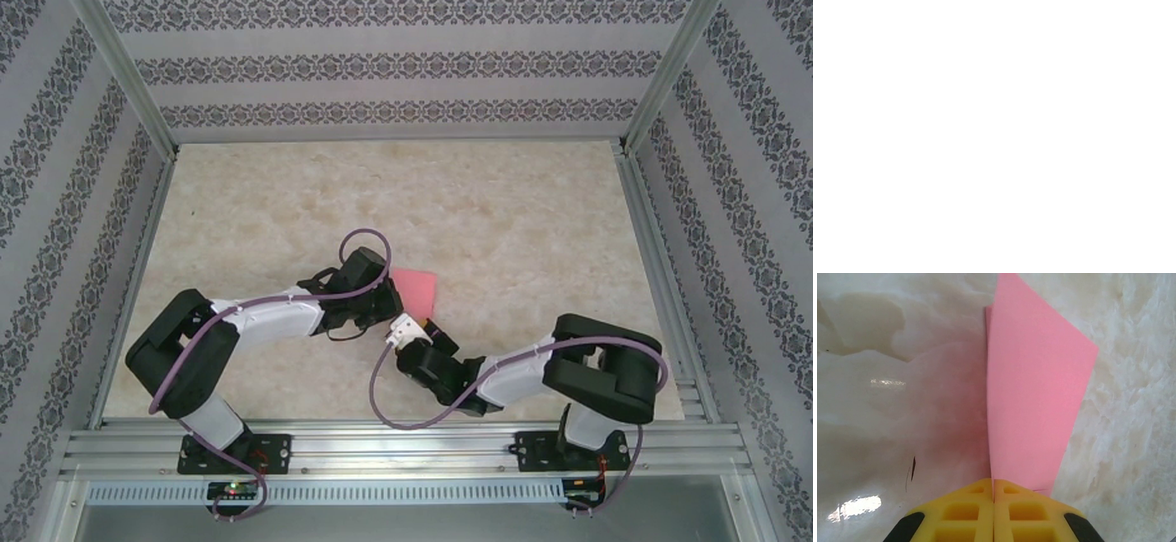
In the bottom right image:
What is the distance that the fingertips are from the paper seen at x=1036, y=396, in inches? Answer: 3.3in away.
